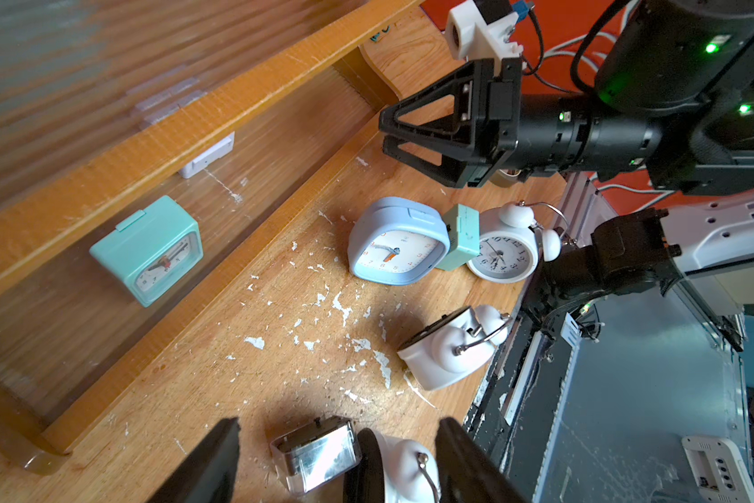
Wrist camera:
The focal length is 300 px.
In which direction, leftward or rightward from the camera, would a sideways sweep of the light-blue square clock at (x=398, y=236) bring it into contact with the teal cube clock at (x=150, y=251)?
Leftward.
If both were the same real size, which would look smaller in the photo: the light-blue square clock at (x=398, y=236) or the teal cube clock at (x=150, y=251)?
The light-blue square clock.
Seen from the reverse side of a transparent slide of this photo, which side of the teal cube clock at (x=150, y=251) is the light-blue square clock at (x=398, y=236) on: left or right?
Left.
